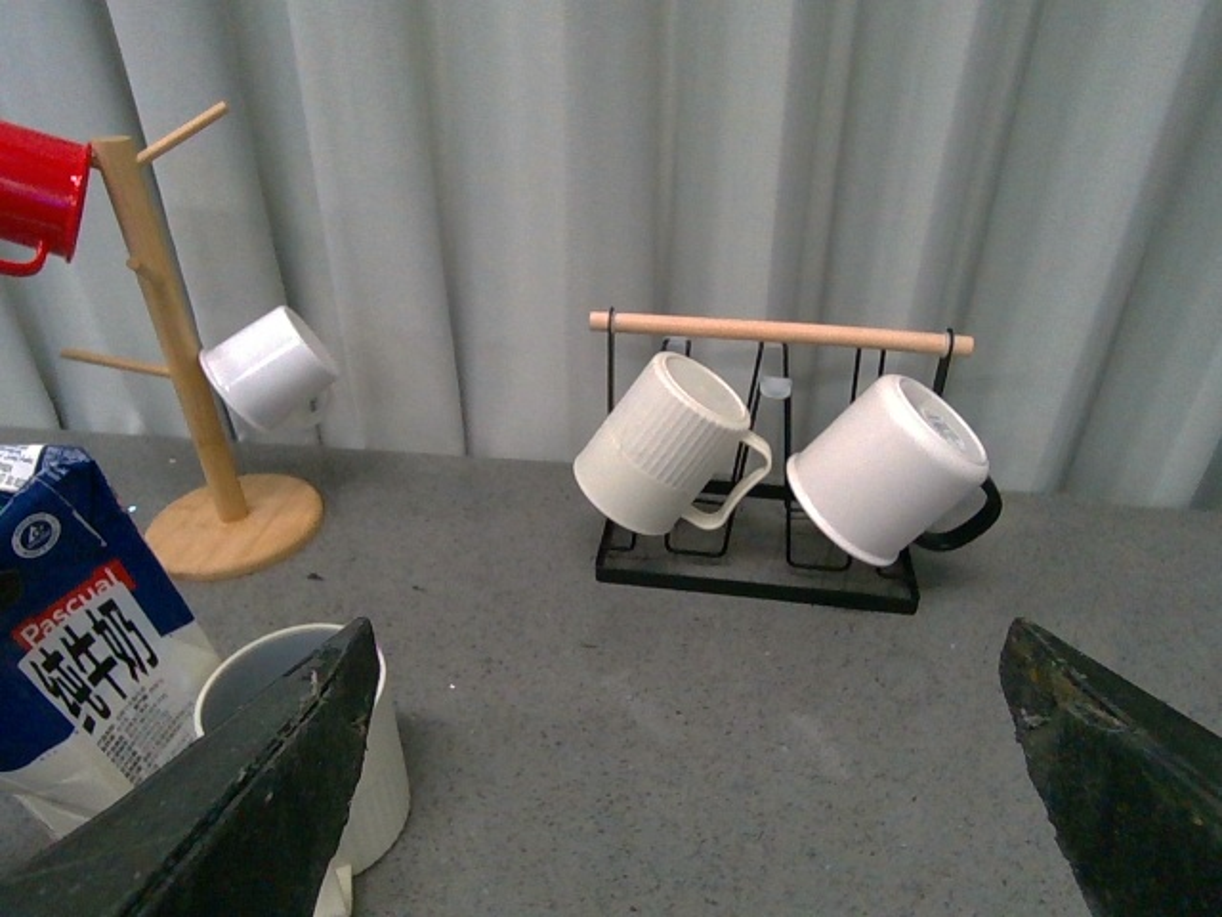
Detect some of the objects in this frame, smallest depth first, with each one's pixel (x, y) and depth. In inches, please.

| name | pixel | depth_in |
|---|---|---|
| blue and white carton | [104, 661] | 11.4 |
| white mug | [380, 801] | 13.8 |
| red mug | [42, 176] | 16.3 |
| white mug | [898, 457] | 17.1 |
| white mug | [678, 423] | 17.9 |
| white mug | [273, 373] | 20.5 |
| black dish rack | [768, 549] | 22.4 |
| gray curtain | [447, 193] | 23.0 |
| wooden mug tree | [231, 526] | 23.0 |

